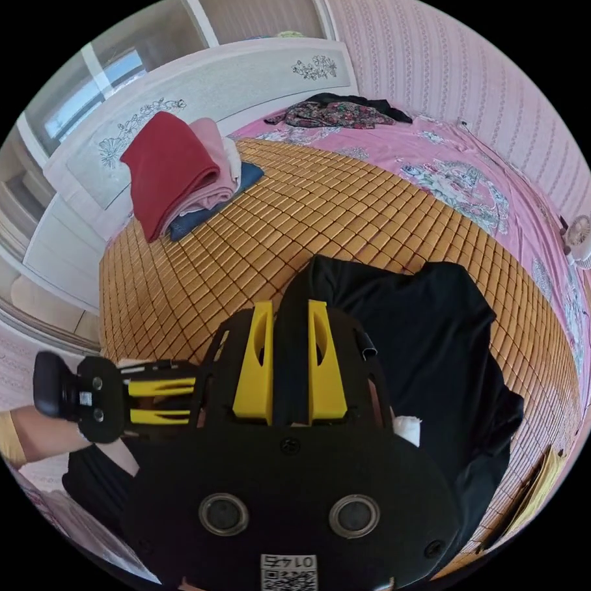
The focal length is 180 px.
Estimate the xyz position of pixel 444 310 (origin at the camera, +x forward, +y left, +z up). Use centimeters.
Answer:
(18.7, -18.9, -1.7)

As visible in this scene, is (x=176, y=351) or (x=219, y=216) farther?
(x=219, y=216)

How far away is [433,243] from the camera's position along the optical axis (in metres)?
0.238

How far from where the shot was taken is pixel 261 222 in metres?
0.304

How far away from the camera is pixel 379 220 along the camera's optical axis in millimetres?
268

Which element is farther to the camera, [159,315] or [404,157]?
[404,157]

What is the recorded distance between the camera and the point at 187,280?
0.923ft

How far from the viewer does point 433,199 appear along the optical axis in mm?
280

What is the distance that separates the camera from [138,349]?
0.798ft

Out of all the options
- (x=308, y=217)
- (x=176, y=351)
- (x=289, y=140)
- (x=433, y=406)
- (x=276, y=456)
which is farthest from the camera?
(x=289, y=140)

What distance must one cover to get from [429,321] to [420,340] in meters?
0.026

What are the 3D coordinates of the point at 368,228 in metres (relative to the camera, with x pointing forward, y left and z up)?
(0.265, -0.115, 0.107)

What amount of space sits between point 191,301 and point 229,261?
0.089 metres

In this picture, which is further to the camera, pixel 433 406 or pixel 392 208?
pixel 392 208

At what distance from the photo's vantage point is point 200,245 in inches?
12.48

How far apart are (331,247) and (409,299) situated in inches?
5.06

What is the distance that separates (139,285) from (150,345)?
0.518 feet

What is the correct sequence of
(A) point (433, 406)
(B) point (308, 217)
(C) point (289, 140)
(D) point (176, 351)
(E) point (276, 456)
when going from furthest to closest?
(C) point (289, 140), (B) point (308, 217), (D) point (176, 351), (A) point (433, 406), (E) point (276, 456)

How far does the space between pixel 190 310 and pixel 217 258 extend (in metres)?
0.098

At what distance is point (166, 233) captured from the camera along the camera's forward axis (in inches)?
14.21

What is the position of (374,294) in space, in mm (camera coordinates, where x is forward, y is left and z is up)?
(205, -94, 2)

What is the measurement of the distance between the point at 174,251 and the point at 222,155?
0.732 ft

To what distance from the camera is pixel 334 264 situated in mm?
229
